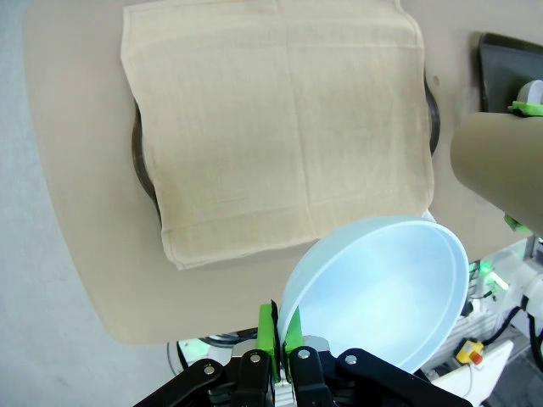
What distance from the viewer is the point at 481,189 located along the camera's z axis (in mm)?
203

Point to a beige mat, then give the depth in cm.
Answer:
[280,128], 38.8 cm

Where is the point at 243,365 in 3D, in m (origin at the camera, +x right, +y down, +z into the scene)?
(-0.009, 0.053, 0.094)

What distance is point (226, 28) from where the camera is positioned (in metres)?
0.328

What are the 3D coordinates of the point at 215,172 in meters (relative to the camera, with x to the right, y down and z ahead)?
(-0.071, -0.047, 0.393)

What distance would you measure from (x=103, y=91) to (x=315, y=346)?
1.274 ft

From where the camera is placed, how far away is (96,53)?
322mm

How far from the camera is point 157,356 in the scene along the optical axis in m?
1.583

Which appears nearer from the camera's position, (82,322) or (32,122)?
(32,122)

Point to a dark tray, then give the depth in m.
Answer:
(139,162), 0.346 m

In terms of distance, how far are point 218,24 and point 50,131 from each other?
270 millimetres

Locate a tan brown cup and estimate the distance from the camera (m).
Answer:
(501, 162), 0.167 m

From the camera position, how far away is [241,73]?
357mm

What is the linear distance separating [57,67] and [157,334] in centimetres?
44.2

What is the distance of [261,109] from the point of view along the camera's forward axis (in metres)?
0.377

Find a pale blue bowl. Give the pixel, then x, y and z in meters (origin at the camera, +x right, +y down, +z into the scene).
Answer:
(382,287), at (0.061, 0.043, 0.157)

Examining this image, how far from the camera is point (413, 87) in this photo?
0.386m

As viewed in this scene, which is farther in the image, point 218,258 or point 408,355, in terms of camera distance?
point 218,258

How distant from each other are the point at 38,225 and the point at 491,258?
1.853 metres

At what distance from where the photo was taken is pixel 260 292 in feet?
1.534

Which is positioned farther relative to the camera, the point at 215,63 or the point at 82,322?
the point at 82,322
